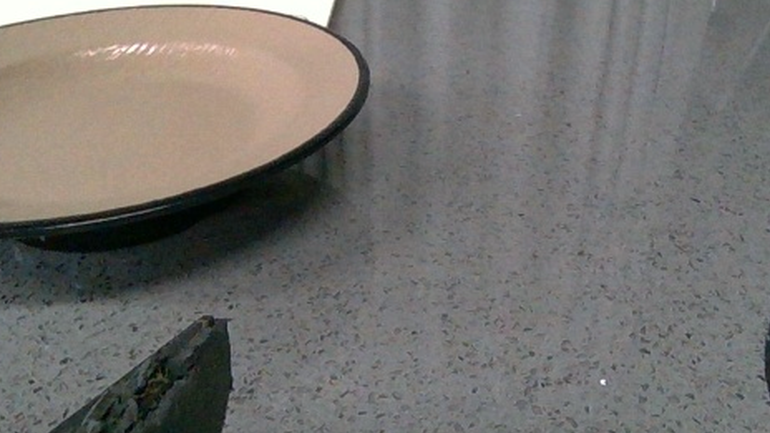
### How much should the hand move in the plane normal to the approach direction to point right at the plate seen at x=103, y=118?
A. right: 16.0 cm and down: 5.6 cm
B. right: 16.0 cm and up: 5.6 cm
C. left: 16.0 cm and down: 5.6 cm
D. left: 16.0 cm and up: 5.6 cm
C

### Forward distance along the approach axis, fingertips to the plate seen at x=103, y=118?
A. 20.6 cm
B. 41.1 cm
A

